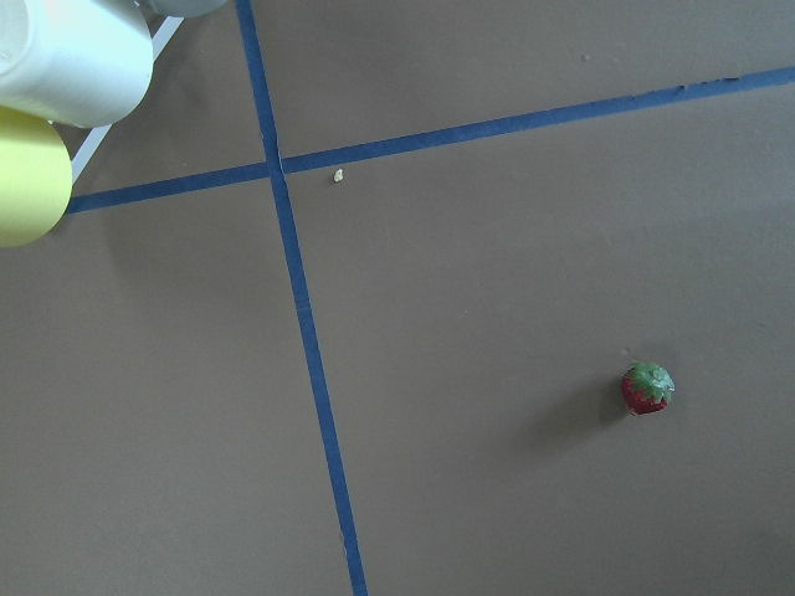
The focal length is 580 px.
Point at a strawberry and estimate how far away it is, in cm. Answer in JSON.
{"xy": [647, 384], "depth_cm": 35.8}
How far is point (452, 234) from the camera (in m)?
0.376
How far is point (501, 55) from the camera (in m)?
0.364
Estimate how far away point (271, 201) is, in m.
0.372
